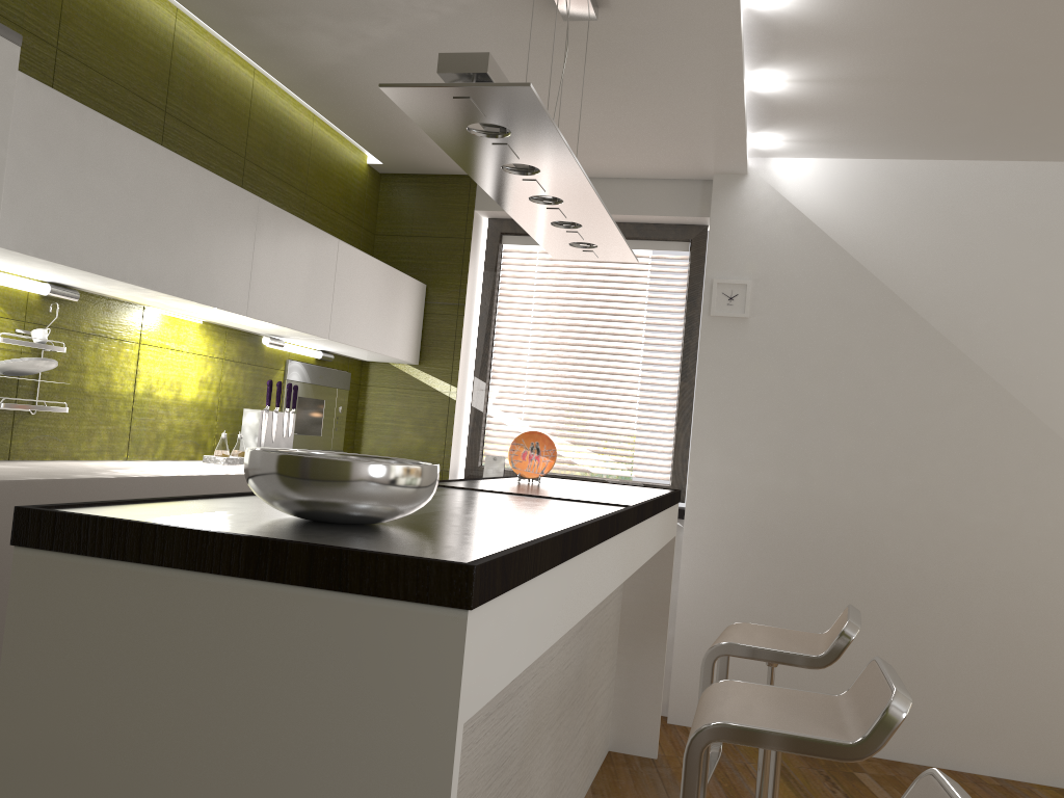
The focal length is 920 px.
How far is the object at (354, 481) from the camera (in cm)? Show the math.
Opposite edges: (245, 476), (435, 492)
Actual span ≈ 31.1 cm
Span in the image = √((435 − 245)² + (492 − 476)²) = 191 px
Depth = focal length × actual span ÷ span in the image = 920 × 31.1 ÷ 191 = 149.8 cm
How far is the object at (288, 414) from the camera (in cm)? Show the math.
Opposite edges: (289, 382), (286, 438)
Actual span ≈ 23.7 cm
Span in the image = √((289 − 286)² + (438 − 382)²) = 56 px
Depth = focal length × actual span ÷ span in the image = 920 × 23.7 ÷ 56 = 389.4 cm
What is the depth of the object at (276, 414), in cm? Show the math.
Opposite edges: (279, 381), (274, 440)
Actual span ≈ 24.9 cm
Span in the image = √((279 − 274)² + (440 − 381)²) = 59 px
Depth = focal length × actual span ÷ span in the image = 920 × 24.9 ÷ 59 = 388.3 cm
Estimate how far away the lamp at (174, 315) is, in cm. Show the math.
Opposite edges: (144, 308), (202, 321)
Actual span ≈ 22.1 cm
Span in the image = √((202 − 144)² + (321 − 308)²) = 59 px
Depth = focal length × actual span ÷ span in the image = 920 × 22.1 ÷ 59 = 344.6 cm
